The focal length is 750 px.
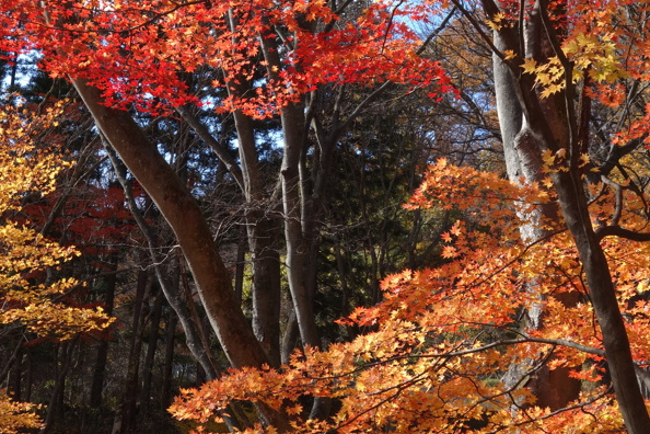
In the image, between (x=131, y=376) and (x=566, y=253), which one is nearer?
(x=566, y=253)

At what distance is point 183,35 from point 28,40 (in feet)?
3.77

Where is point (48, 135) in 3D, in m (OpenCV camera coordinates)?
(-4.68, -1.38, 12.31)

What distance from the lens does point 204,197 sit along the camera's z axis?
14873 millimetres

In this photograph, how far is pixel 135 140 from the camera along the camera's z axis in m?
5.72

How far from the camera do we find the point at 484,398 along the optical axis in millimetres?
4999

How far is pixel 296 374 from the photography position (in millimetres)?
5038

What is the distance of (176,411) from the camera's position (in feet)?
17.3

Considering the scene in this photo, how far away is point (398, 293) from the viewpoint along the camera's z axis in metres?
5.11

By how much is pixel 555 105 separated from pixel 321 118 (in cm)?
432

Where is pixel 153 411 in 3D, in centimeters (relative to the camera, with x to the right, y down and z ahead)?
(-408, 462, 1774)

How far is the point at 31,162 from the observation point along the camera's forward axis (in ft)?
32.0

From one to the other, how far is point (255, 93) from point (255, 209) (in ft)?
4.23

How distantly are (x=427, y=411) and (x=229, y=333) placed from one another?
158 centimetres

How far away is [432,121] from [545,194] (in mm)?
10411

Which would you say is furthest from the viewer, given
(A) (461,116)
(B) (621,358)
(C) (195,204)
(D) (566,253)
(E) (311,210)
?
(A) (461,116)

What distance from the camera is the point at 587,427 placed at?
5.12 m

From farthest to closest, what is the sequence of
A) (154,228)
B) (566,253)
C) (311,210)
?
(154,228)
(311,210)
(566,253)

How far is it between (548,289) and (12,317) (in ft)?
18.9

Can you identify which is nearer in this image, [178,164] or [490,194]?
[490,194]

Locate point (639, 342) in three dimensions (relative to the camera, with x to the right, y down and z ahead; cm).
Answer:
(207, 83, 531)

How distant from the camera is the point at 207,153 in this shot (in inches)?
652

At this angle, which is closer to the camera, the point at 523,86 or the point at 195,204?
the point at 523,86
